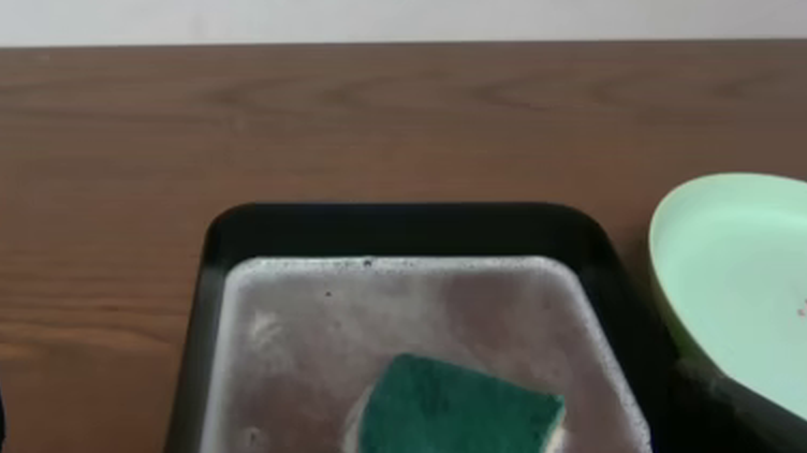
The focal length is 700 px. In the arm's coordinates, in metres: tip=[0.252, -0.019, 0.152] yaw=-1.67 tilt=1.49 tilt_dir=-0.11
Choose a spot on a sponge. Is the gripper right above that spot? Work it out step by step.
Sponge: pixel (453, 445)
Spot straight below the gripper: below the image
Offset right in the image ≈ 0.048 m
Offset up in the image ≈ 0.088 m
Image right, in the arm's axes = (cos(yaw), sin(yaw)) = (cos(-1.67), sin(-1.67)) = (-0.099, -0.995)
Image up, in the arm's axes = (-sin(yaw), cos(yaw)) = (0.995, -0.099)
Move = offset right · image right + offset up · image up = 0.048 · (-0.099, -0.995) + 0.088 · (0.995, -0.099) = (0.083, -0.056) m
Target = tip + move = (0.252, -0.019) + (0.083, -0.056) = (0.335, -0.075) m
Distance to move = √(0.083² + (-0.056)²) = 0.100 m
Lined up (within 0.02 m)? 0.100 ≥ 0.02, so no
